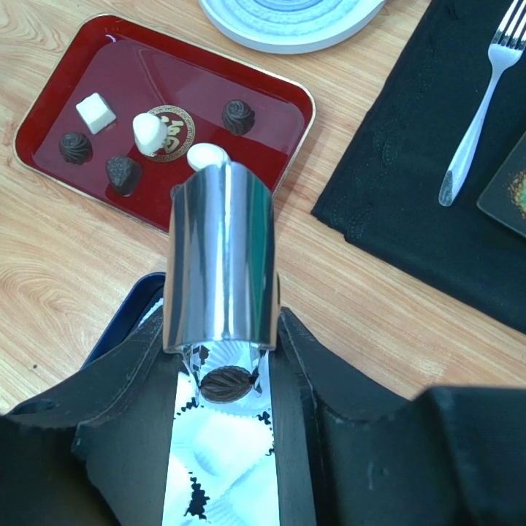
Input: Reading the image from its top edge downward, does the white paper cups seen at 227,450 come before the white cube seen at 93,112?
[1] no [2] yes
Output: [1] no
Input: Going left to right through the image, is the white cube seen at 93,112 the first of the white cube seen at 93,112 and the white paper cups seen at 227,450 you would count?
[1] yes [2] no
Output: [1] yes
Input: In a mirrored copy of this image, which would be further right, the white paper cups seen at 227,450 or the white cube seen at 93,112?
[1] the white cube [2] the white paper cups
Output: [1] the white cube
